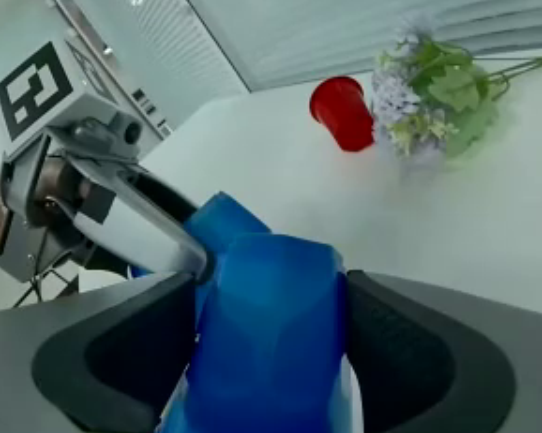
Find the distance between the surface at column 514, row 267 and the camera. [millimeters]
152mm
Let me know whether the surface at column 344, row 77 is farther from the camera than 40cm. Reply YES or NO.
NO
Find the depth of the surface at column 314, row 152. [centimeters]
35.9cm
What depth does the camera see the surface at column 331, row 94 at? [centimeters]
30.3cm
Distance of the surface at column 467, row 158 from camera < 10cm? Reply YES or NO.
NO
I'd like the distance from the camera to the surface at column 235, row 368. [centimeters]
8.2cm
